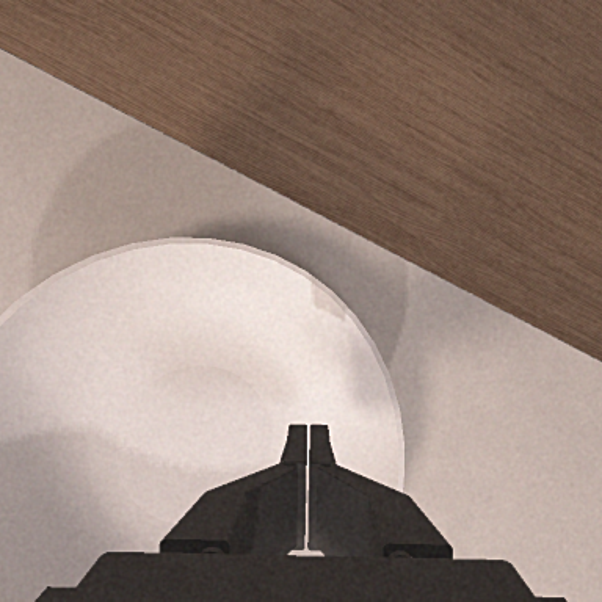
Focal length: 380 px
<question>How far apart sideways are the gripper tips and the bowl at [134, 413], and in what direction? Reply in plain English.</question>
<answer>3.5 inches to the left, roughly.</answer>
<question>To get the tool pointing straight at point [328, 264], which way do I go and by how much? Reply in plain English.</question>
<answer>Just 0.5 inches to the right and 3.0 inches up.</answer>
<question>what sideways move puts the gripper in line with point [43, 292]? Reply in plain English.</question>
<answer>It's 4.3 inches to the left.</answer>
